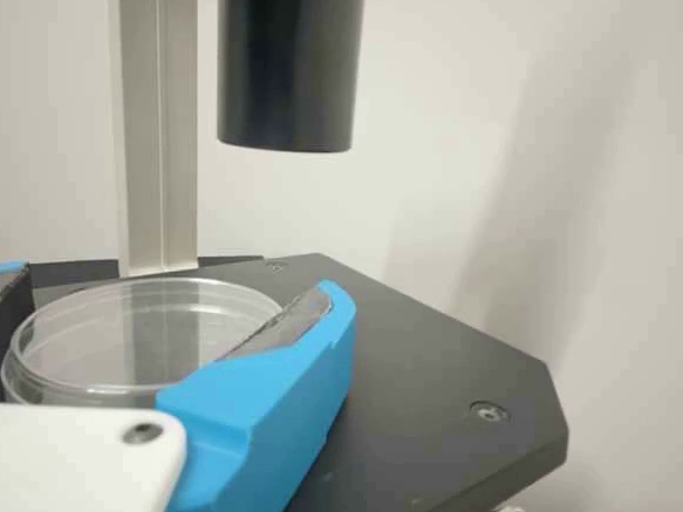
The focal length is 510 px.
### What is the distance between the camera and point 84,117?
About 78.0 cm

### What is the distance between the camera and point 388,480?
About 11.4 cm

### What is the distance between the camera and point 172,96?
About 31.0 cm

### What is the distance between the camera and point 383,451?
About 12.2 cm

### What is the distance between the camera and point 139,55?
About 29.0 cm

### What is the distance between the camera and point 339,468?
About 11.6 cm

